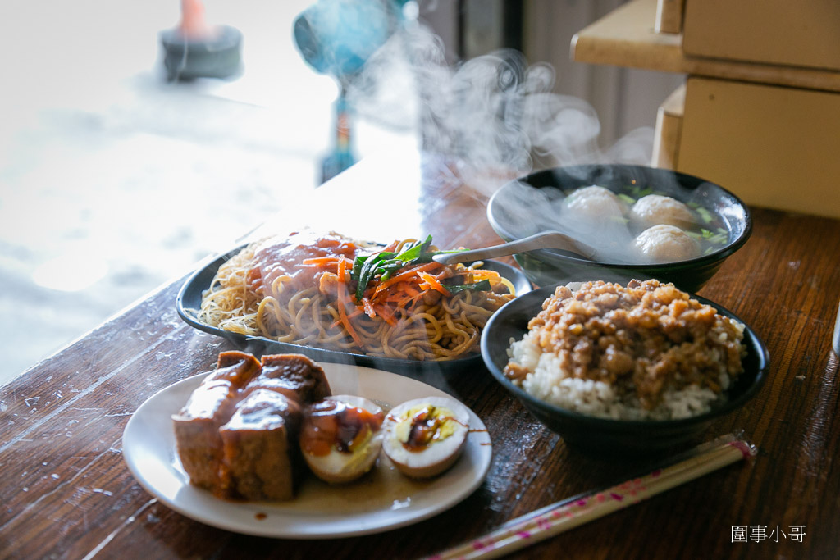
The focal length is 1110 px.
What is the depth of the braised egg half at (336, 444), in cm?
63.1
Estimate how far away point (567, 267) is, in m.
0.82
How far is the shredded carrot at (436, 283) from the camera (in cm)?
77.7
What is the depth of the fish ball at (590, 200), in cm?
83.3
